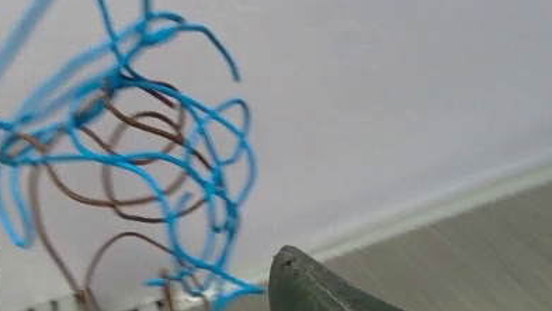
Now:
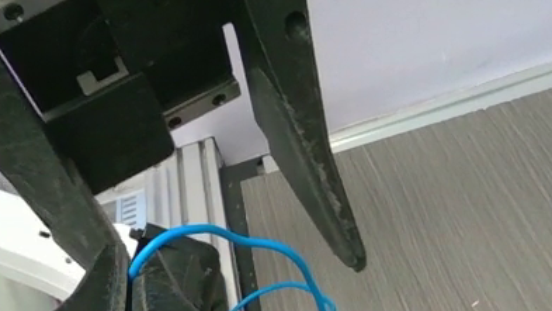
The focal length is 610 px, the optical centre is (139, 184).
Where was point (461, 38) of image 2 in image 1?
[314, 194]
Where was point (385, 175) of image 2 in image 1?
out of view
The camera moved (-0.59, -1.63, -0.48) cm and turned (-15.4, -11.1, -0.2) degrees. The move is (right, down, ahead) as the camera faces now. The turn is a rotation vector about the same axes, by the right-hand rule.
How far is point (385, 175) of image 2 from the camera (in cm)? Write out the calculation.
In image 1: out of view, so can't triangulate
Estimated depth ≈ 60.4 cm
